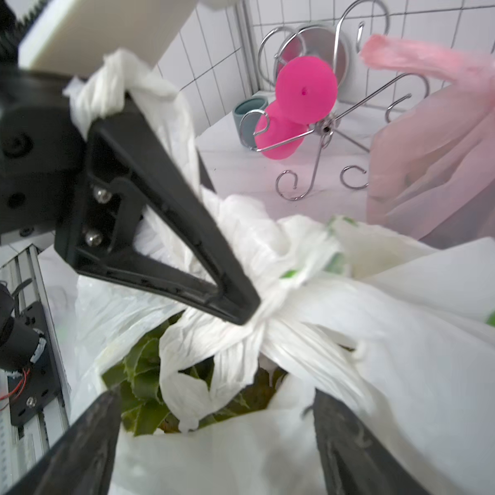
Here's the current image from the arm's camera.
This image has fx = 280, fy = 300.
Give me the width of the pink cup at pixel (307, 86), please. I'd estimate 0.075 m.
Could you estimate how far the pink cup at pixel (307, 86) is from the camera? 0.344 m, roughly.
